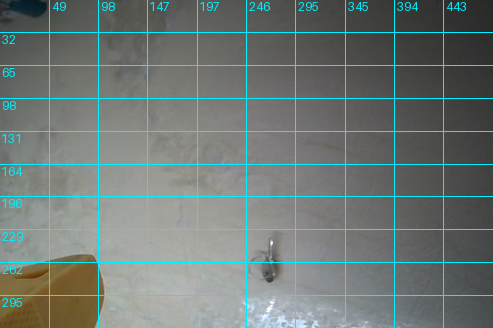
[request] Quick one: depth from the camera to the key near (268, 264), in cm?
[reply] ~26.5 centimetres
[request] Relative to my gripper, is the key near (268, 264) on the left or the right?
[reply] left
